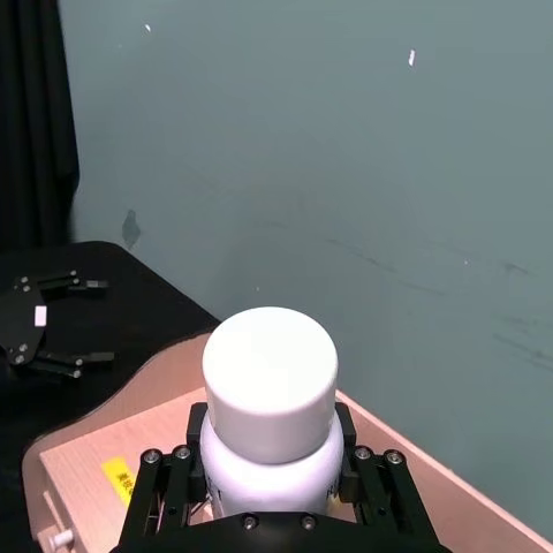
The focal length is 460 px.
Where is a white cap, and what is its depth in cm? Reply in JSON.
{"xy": [272, 415], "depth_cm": 10.9}
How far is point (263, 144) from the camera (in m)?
0.53
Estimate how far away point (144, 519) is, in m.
0.12
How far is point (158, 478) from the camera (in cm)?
13.3
